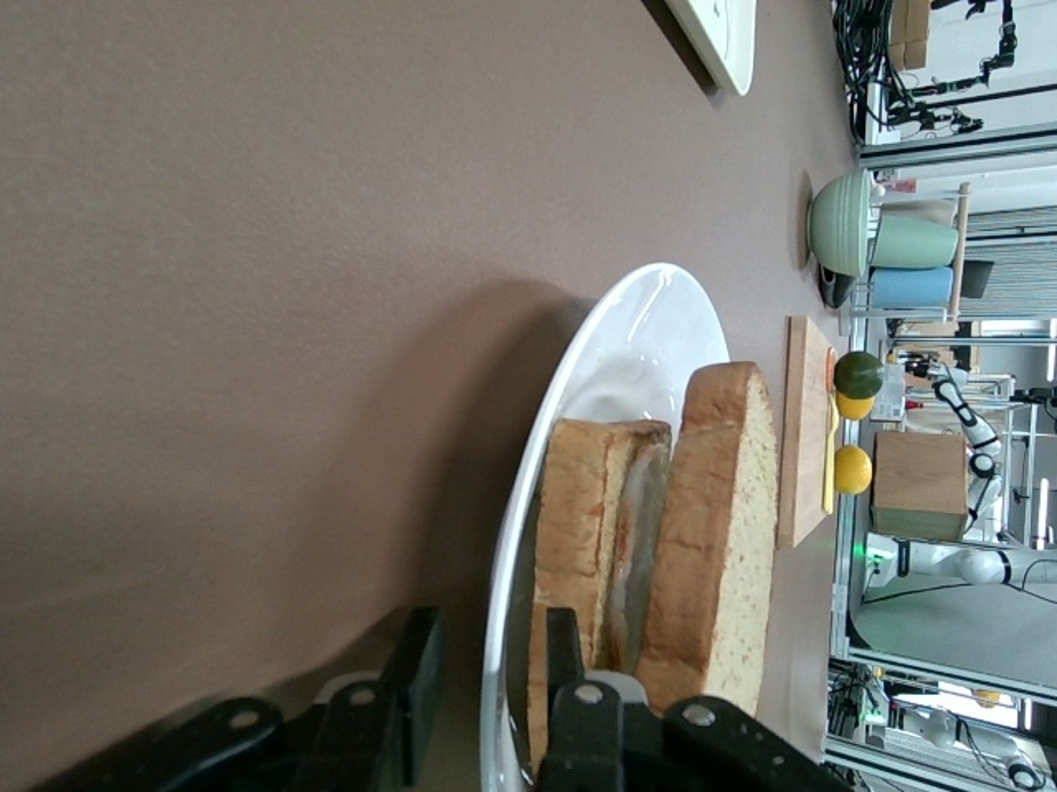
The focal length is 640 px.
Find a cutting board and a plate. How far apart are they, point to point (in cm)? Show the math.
Cutting board: pixel (801, 512), depth ≈ 68.3 cm
Plate: pixel (633, 355), depth ≈ 23.3 cm
Gap across the image ≈ 28.5 cm
Depth gap = 68.3 - 23.3 = 45.0 cm
Straight-line distance = sqrt(gap across the image^2 + depth gap^2) = sqrt(28.5^2 + 45.0^2) = 53.3 cm
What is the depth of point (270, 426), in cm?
12.1
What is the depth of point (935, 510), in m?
2.55
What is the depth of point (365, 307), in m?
0.14
